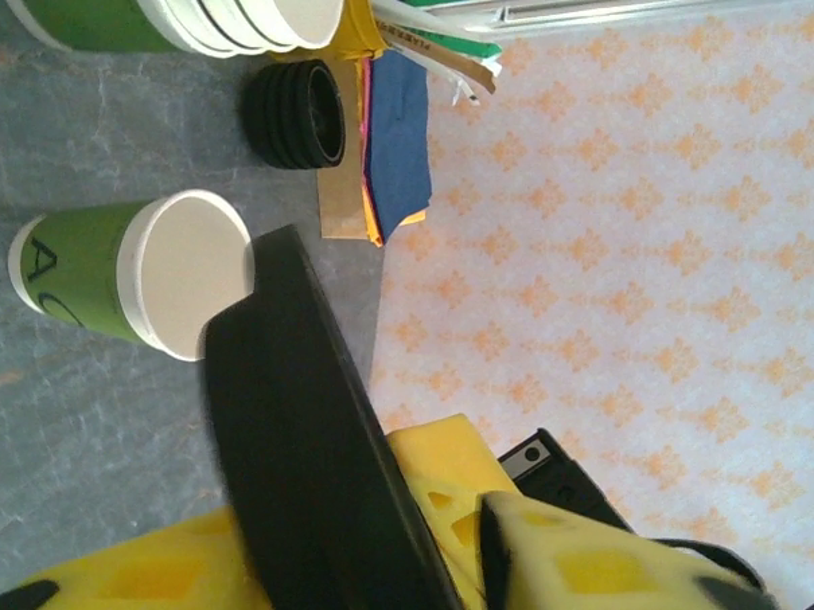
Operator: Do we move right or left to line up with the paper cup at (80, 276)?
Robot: left
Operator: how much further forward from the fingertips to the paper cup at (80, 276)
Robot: 16.6 centimeters
